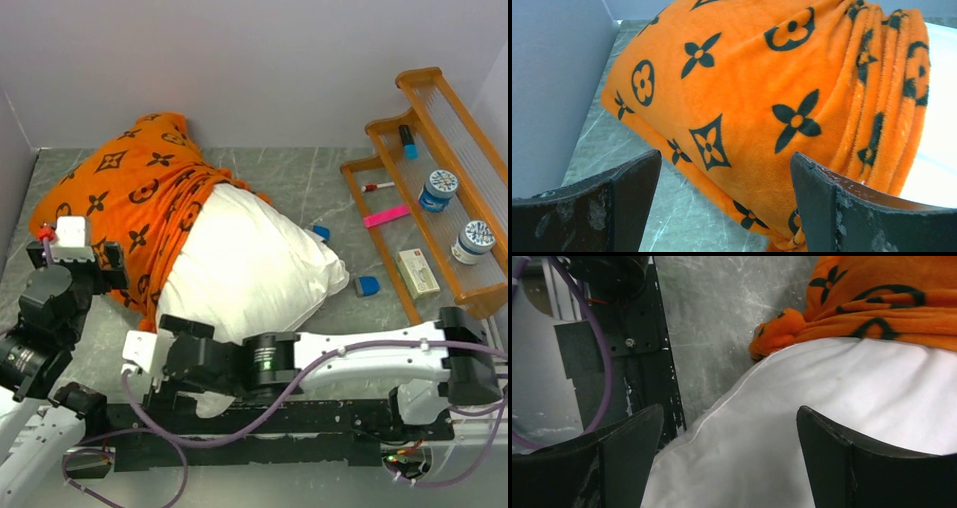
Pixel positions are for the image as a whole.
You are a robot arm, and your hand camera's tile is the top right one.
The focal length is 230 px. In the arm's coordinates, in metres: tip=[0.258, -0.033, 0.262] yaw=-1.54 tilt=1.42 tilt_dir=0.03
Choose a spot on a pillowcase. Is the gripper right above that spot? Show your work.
Pillowcase: pixel (749, 89)
Going straight down, the gripper lands at: (728, 206)
Error right in the image ≈ 0.020 m
Error up in the image ≈ 0.084 m
Image right, in the arm's axes = (cos(yaw), sin(yaw)) = (cos(-1.54), sin(-1.54)) = (0.031, -1.000)
Image up, in the arm's axes = (-sin(yaw), cos(yaw)) = (1.000, 0.031)
Move = error right × image right + error up × image up = 0.020 × (0.031, -1.000) + 0.084 × (1.000, 0.031) = (0.085, -0.017) m
New position = tip + move = (0.258, -0.033) + (0.085, -0.017) = (0.343, -0.050) m
Length of the move = √(0.085² + (-0.017)²) = 0.087 m
Lined up (within 0.02 m)? 0.087 ≥ 0.02, so no
